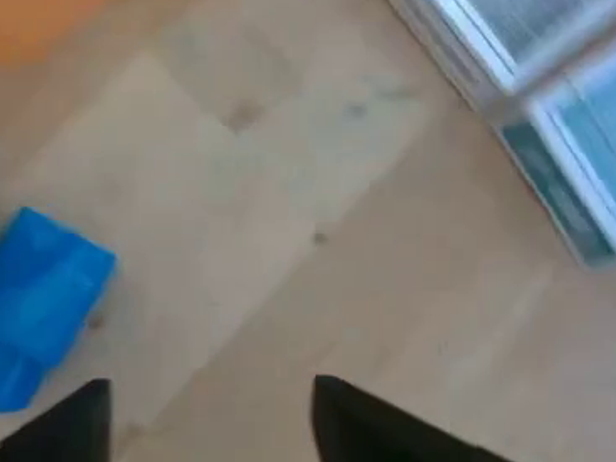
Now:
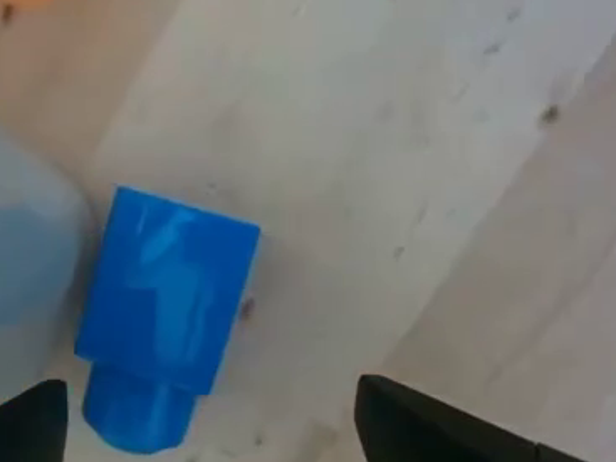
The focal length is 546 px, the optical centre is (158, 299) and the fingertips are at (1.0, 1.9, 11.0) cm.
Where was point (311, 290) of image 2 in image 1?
[146, 317]
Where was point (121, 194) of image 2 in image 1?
[24, 212]
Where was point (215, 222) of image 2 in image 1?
[87, 246]
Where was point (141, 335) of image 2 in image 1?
[16, 313]
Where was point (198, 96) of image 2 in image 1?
[97, 161]
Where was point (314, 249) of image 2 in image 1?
[153, 288]
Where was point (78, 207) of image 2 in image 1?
out of view
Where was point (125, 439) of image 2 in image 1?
out of view
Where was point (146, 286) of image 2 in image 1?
[30, 278]
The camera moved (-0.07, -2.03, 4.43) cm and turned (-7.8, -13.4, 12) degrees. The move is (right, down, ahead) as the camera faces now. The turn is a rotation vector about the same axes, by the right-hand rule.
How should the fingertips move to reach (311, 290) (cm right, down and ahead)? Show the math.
Same point in image 1: (146, 317)
Lens distortion: small
Without the rotation = (146, 317) rotated by (7.8, 13.4, -12) degrees = (271, 231)
Parallax in y = 231 − 290 = -59 px
Pixels from centre = 231 − 299 = -68 px
Depth = (focal length × move down − pixels from centre × move ahead) / parallax = (546 × (-2.03) − (-68) × 4.43) / (-59) = (-1108.38 − (-301.24)) / (-59) = -807.14 / (-59) = 13.7 cm
Right of the camera = (x − centre x) × depth / focal length = (311 − 158) × 13.7 / 546 = 3.8 cm
Down from the camera = (y − centre y) × depth / focal length = (290 − 299) × 13.7 / 546 = -0.2 cm
Offset = (right, down, depth) − fingertips = (3.8, -0.2, 13.7) − (1.0, 1.9, 11.0) = (2.8, -2.1, 2.7) cm
Would closing now pinch that exact spot? no
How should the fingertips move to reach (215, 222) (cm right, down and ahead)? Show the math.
Same point in image 1: (87, 246)
Lens distortion: small
Without the rotation = (87, 246) rotated by (7.8, 13.4, -12) degrees = (197, 173)
Parallax in y = 173 − 222 = -49 px
Pixels from centre = 173 − 299 = -126 px
Depth = (focal length × move down − pixels from centre × move ahead) / parallax = (546 × (-2.03) − (-126) × 4.43) / (-49) = (-1108.38 − (-558.18)) / (-49) = -550.2 / (-49) = 11.2 cm
Right of the camera = (x − centre x) × depth / focal length = (215 − 158) × 11.2 / 546 = 1.2 cm
Down from the camera = (y − centre y) × depth / focal length = (222 − 299) × 11.2 / 546 = -1.6 cm
Offset = (right, down, depth) − fingertips = (1.2, -1.6, 11.2) − (1.0, 1.9, 11.0) = (0.2, -3.5, 0.2) cm
Would closing now pinch that exact spot? no
